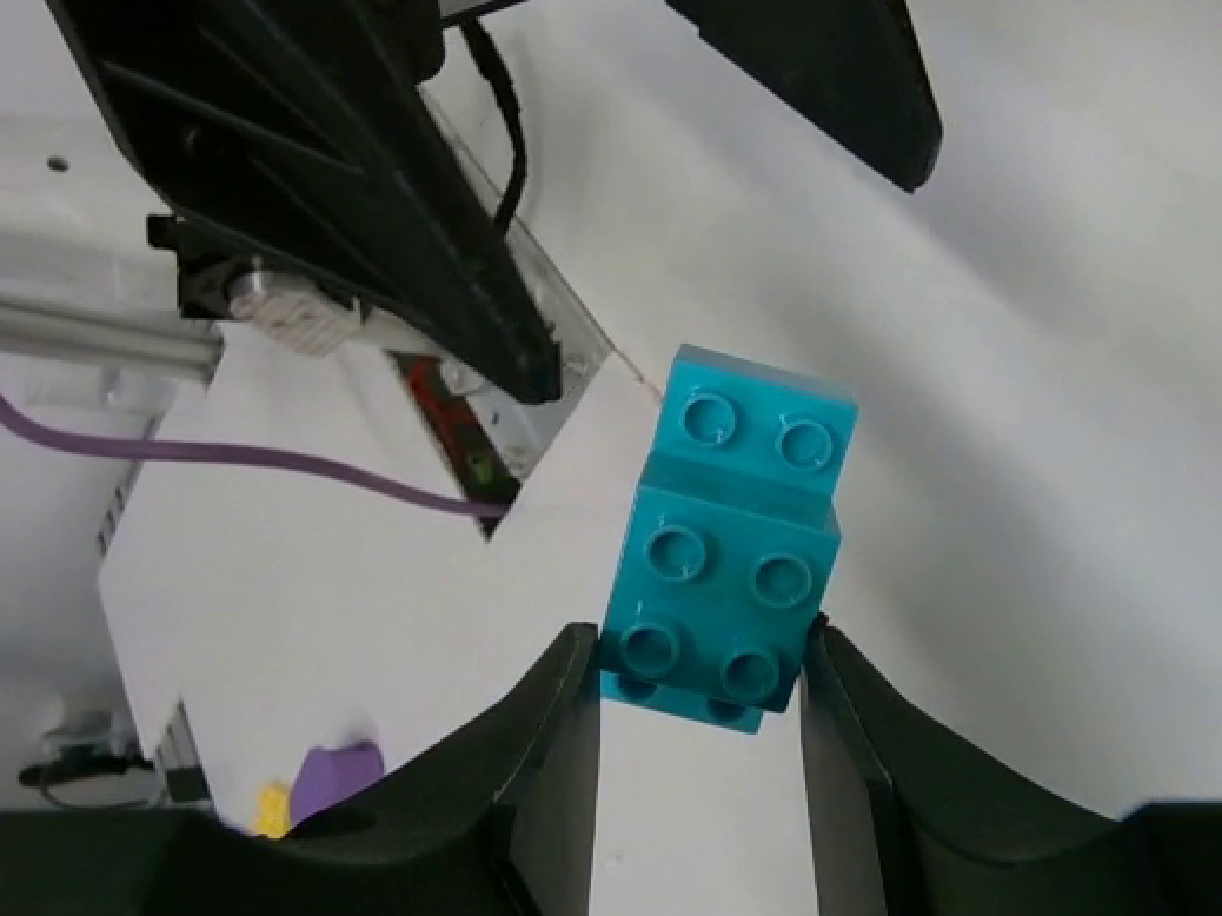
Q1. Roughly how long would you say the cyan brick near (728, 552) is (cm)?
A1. 5.8 cm or so.

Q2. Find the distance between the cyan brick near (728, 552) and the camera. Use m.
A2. Estimated at 0.137 m.

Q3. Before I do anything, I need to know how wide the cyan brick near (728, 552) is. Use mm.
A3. About 31 mm.

